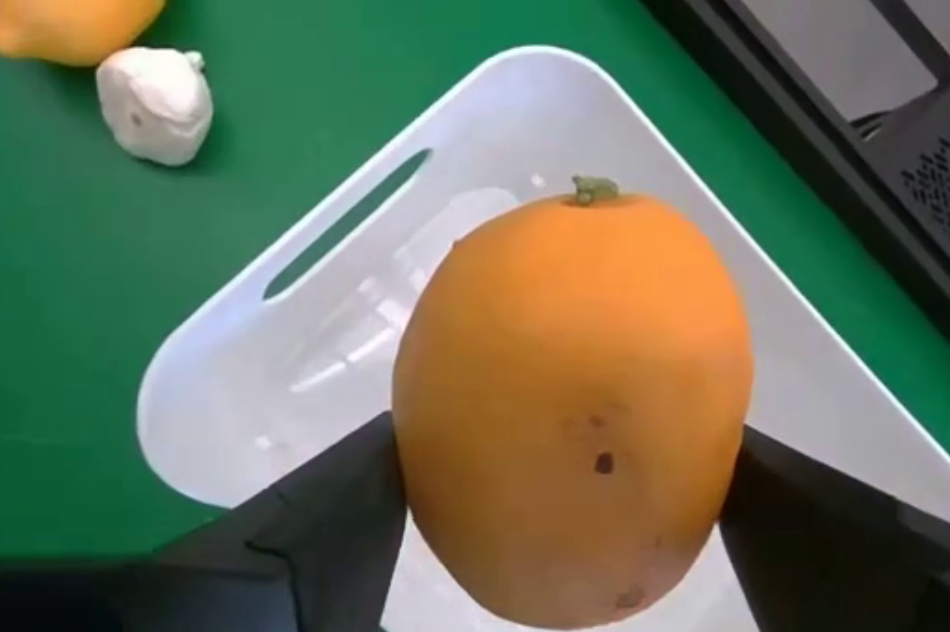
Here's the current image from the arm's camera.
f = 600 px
**Can I get the width of the orange citrus fruit? Tell me briefly.**
For the orange citrus fruit, the width is 52 mm.

**Quick one: the white tray or the orange citrus fruit, which is farther out from the camera? Use a full sentence.**
Of the two, the orange citrus fruit and the white tray, the farther is the white tray.

